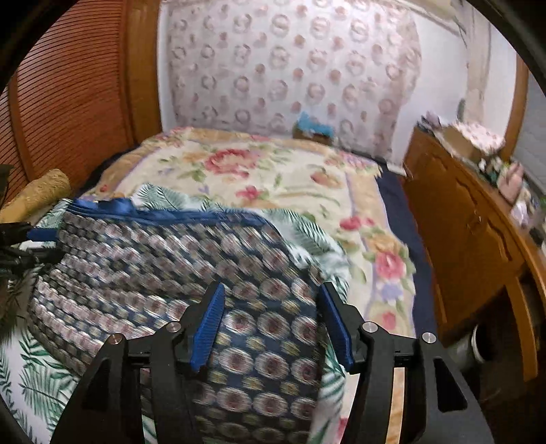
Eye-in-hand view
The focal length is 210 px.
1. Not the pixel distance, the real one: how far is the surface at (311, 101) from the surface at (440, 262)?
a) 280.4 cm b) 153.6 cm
b)
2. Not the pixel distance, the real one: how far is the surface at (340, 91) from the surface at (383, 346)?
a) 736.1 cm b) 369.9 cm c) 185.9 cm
c)
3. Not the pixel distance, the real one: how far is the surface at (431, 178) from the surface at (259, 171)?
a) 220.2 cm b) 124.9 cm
b)
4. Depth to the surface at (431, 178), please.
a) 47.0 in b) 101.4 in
a)
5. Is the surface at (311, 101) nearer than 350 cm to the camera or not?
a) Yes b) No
a)
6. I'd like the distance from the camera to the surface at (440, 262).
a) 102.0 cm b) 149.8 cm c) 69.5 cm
a)
